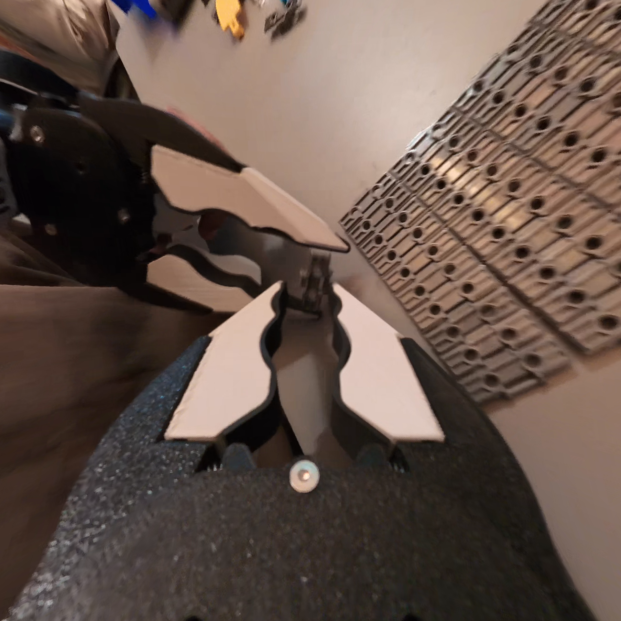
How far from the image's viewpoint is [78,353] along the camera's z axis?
17.4cm

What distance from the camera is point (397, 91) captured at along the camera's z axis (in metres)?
0.151

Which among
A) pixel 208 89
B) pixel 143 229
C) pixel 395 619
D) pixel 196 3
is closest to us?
pixel 395 619

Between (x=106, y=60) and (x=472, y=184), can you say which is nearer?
(x=472, y=184)

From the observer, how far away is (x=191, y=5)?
1.023ft

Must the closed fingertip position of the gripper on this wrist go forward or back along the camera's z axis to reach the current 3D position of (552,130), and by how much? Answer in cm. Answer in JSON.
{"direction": "back", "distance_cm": 5.0}

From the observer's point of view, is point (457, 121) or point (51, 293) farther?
point (51, 293)

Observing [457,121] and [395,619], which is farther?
[457,121]

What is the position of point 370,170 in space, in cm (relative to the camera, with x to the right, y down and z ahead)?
(3.6, -8.3, 15.5)

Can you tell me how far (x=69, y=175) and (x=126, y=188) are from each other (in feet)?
0.084

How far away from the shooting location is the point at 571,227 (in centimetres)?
9.8

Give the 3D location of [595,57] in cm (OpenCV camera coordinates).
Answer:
(10.7, -9.6, 9.8)

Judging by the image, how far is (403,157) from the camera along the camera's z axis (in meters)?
0.138

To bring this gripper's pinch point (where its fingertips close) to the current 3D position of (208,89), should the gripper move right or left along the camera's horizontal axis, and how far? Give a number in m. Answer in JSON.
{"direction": "left", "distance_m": 0.106}

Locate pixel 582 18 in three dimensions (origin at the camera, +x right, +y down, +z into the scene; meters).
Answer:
(0.107, -0.114, 0.102)

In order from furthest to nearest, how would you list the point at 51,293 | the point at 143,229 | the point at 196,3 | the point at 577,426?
1. the point at 196,3
2. the point at 51,293
3. the point at 143,229
4. the point at 577,426

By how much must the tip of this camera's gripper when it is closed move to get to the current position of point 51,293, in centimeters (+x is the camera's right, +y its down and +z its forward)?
(-19.0, 0.2, 3.8)

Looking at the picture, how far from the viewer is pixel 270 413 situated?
0.071 m

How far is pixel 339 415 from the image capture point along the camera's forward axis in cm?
7.4

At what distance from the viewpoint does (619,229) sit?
0.299ft

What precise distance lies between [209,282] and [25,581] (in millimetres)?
163

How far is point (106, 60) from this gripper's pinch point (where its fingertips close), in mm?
1085

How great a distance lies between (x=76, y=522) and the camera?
49 mm

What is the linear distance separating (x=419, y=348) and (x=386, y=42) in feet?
0.619

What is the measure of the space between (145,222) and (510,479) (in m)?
0.177

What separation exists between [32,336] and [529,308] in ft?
0.890

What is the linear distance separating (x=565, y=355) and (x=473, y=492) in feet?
0.247
